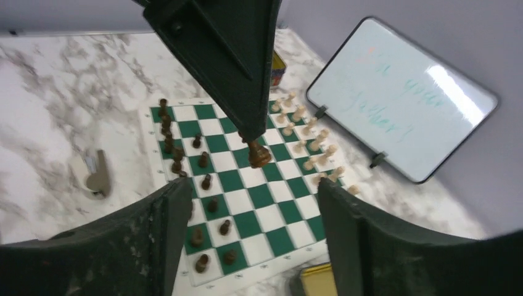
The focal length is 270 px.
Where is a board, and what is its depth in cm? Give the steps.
Pixel: (402, 100)
Edge pixels: (339, 49), (460, 143)
Size in the image = √((460 − 339)² + (143 − 49)²) = 153 px
True size ≈ 29.3 cm
Depth = focal length × true size / size in the image = 270 × 29.3 / 153 = 51.7 cm
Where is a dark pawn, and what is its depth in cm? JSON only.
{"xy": [229, 256], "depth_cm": 33.2}
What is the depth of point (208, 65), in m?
0.143
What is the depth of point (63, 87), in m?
0.428
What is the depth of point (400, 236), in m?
0.068
